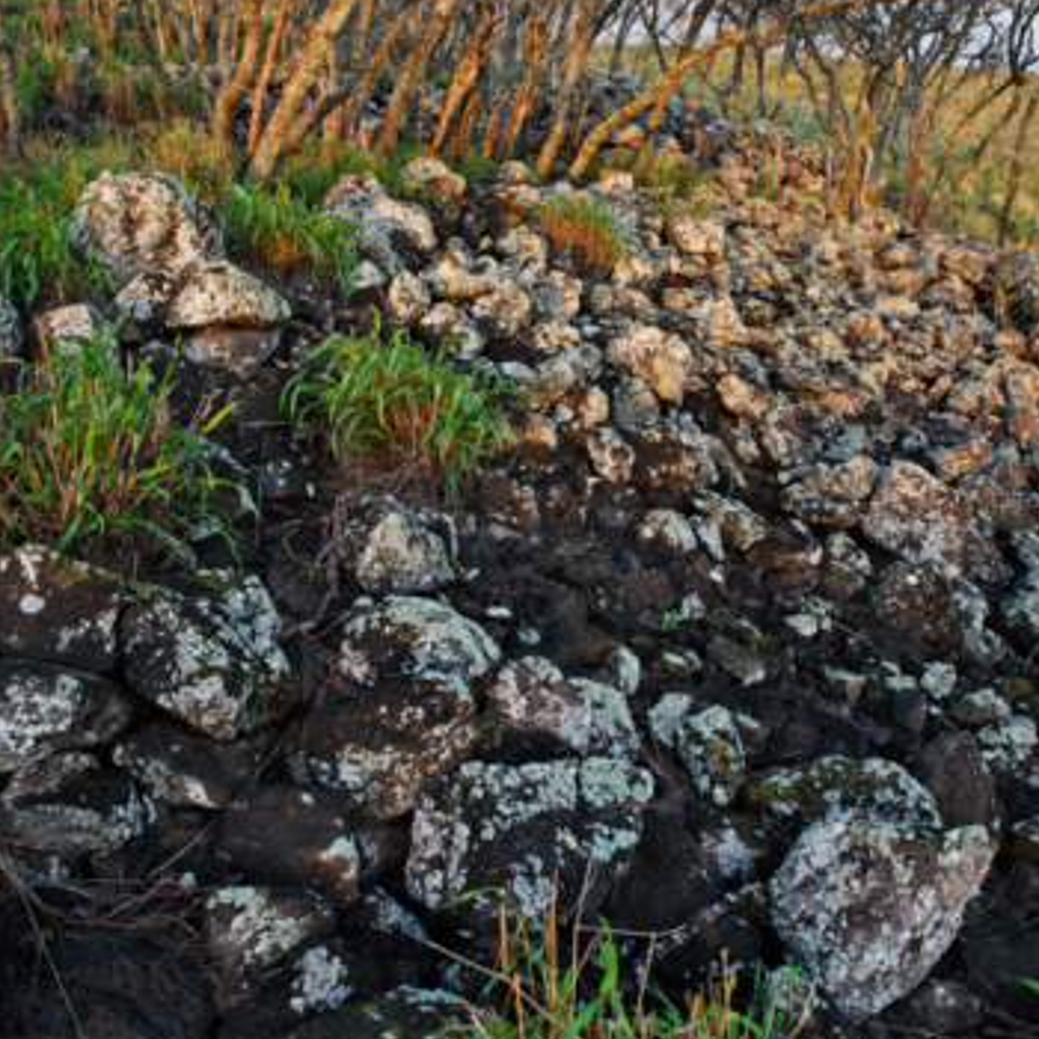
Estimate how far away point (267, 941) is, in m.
1.777
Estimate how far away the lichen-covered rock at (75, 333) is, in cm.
290.6
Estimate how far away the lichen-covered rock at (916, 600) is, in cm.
321.3
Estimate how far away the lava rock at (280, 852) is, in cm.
193.0
